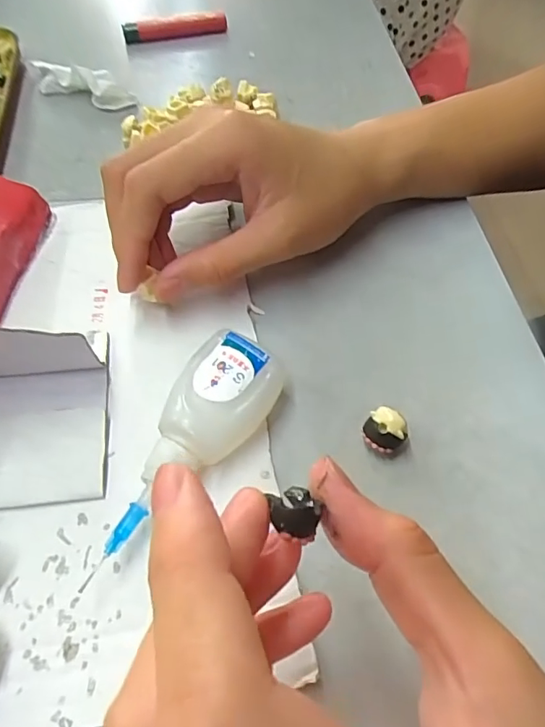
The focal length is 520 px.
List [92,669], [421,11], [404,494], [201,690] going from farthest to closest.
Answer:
[421,11], [404,494], [92,669], [201,690]

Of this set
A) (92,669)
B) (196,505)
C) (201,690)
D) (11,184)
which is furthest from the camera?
(11,184)

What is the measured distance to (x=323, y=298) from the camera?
0.253m

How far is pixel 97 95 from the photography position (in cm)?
33.1

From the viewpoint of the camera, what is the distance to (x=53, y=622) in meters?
0.167

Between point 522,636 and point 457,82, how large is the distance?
1.200 m

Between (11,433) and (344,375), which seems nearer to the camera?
(11,433)

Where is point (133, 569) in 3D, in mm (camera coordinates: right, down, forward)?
(-48, 70, 177)

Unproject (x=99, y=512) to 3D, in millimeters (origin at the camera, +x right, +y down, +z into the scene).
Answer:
(-63, 54, 187)

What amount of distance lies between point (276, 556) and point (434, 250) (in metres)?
0.204

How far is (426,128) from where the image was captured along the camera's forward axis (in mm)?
266

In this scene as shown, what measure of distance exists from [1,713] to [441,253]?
0.858 feet

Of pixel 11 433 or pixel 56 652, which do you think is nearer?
pixel 56 652

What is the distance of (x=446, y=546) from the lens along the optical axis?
18.6 centimetres

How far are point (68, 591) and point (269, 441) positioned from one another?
0.088m

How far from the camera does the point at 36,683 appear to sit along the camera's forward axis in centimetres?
15.7

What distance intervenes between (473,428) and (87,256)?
198 millimetres

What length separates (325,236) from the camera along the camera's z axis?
0.239 m

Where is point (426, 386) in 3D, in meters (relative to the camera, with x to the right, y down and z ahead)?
(0.067, 0.010, 0.225)

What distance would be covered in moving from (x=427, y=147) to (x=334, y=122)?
0.452ft

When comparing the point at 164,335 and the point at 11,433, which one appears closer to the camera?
the point at 11,433

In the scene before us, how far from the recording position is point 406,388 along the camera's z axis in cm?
22.5

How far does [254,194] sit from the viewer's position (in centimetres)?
21.8
